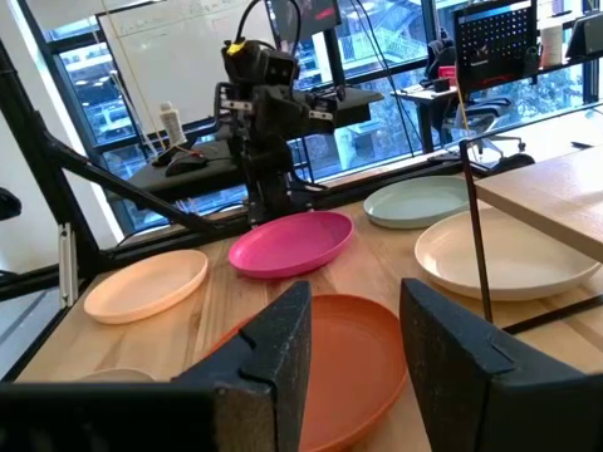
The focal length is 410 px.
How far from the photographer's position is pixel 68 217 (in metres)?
0.727

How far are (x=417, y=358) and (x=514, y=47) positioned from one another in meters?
2.564

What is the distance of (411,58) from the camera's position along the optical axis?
341.5 centimetres

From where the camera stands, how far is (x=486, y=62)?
7.121 feet

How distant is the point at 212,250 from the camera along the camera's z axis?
738 millimetres

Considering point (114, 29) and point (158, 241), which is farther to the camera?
point (114, 29)

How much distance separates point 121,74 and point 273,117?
2.893 metres

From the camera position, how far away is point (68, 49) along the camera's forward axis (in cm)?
311.2

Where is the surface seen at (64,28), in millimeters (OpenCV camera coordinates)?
(-1747, -1461, 3059)

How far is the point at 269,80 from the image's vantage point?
1.990ft

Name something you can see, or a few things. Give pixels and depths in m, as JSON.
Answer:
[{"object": "orange-red plate", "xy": [336, 358], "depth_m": 0.391}]

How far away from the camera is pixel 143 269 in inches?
27.88

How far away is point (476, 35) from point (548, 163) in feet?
7.107

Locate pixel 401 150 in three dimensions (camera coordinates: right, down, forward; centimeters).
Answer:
(86.5, -65.5, 349.7)

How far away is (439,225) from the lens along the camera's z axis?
1.755 feet

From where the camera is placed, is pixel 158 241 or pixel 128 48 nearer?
pixel 158 241

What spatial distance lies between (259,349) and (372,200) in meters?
0.679

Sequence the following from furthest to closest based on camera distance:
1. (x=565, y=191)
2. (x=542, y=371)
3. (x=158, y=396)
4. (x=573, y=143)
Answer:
1. (x=573, y=143)
2. (x=565, y=191)
3. (x=542, y=371)
4. (x=158, y=396)
